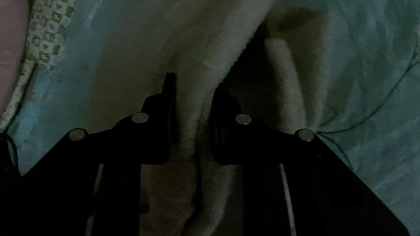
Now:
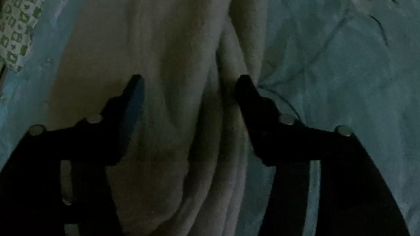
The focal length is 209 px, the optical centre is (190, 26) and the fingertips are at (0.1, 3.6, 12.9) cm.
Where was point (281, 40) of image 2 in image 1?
[346, 82]
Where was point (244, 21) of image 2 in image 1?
[310, 57]
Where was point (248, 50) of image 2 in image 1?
[311, 92]
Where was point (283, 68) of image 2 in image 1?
[344, 115]
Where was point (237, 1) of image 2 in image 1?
[304, 31]
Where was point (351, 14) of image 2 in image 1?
[417, 59]
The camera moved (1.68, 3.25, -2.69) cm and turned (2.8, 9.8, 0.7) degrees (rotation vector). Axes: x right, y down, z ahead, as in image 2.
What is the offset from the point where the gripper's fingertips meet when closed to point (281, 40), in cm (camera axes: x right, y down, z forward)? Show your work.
Match in image 1: (346, 82)
Lens distortion: too large to triangulate
Depth by eye ≈ 15.2 cm
Right of the camera ≈ 7.2 cm
Down from the camera ≈ 1.1 cm
From the fingertips = (right, down, depth) - fingertips = (7.2, 1.1, 15.2) - (0.1, 3.6, 12.9) = (7.1, -2.5, 2.3) cm
Would the fingertips close on that exact spot? no
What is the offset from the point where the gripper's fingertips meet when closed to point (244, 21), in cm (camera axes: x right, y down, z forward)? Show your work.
Match in image 1: (310, 57)
Lens distortion: too large to triangulate
Depth by eye ≈ 15.8 cm
Right of the camera = (x - centre x) × depth / focal length = (244 - 190) × 15.8 / 209 = 4.1 cm
Down from the camera = (y - centre y) × depth / focal length = (21 - 26) × 15.8 / 209 = -0.4 cm
From the fingertips = (right, down, depth) - fingertips = (4.1, -0.4, 15.8) - (0.1, 3.6, 12.9) = (4.0, -4.0, 2.9) cm
Would the fingertips close on that exact spot? no
